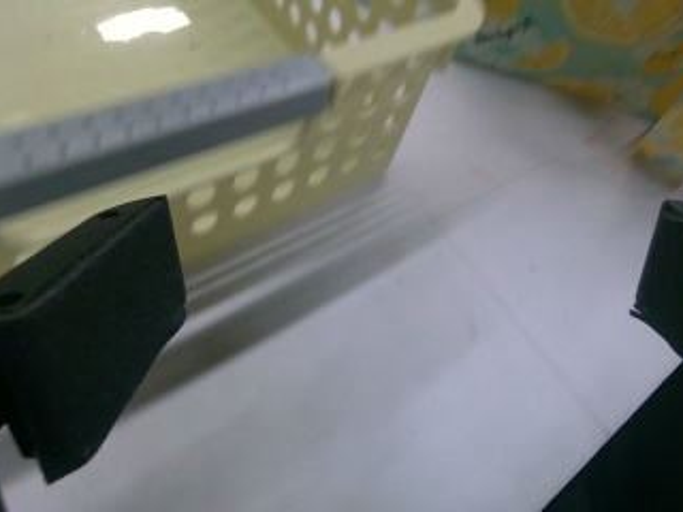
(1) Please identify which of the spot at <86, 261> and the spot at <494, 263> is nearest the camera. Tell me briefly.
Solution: The spot at <86, 261>, by the look of it.
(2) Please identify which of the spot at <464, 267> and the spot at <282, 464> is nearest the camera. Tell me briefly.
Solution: The spot at <282, 464>, by the look of it.
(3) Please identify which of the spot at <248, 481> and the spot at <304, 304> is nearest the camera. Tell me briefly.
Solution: The spot at <248, 481>, by the look of it.
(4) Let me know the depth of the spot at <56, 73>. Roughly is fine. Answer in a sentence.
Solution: It's about 21 cm away.
